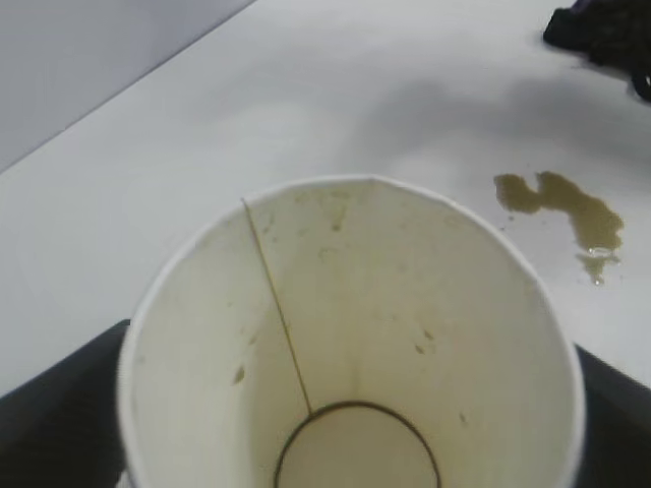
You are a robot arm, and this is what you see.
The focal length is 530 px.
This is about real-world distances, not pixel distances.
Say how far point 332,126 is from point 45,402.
30.2 cm
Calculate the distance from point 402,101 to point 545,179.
11.5 cm
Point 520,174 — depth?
32.1 cm
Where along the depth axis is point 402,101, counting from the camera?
37.4 cm
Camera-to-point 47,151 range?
36.3 cm
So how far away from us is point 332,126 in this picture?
36.4 cm
